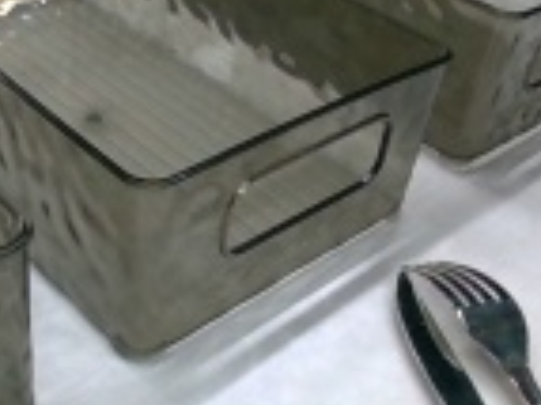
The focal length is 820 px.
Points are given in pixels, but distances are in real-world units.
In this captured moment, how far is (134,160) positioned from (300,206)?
2.98 inches

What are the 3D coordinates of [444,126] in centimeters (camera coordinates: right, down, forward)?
(8.0, -3.5, 38.8)

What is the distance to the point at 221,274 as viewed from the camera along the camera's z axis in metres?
0.277

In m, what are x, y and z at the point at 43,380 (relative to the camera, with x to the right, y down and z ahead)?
(-0.074, 0.058, 0.262)

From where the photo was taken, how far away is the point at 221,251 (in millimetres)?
269

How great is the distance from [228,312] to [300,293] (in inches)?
1.18

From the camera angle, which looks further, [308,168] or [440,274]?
[308,168]

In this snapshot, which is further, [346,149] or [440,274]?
[346,149]

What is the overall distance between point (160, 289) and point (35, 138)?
63mm

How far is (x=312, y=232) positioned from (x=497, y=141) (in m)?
0.135

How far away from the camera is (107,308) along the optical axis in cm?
26.8

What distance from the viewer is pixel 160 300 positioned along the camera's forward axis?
0.259 meters

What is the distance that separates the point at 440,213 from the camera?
365 mm

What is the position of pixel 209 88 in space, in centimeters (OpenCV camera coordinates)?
(-3.1, -5.7, 41.8)

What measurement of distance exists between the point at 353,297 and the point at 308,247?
1.00 inches

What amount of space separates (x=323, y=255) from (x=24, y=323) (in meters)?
0.141

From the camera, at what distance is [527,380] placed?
0.282 m

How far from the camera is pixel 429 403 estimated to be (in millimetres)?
279

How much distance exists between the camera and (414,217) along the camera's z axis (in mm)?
361

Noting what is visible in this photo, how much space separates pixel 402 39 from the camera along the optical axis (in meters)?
0.332
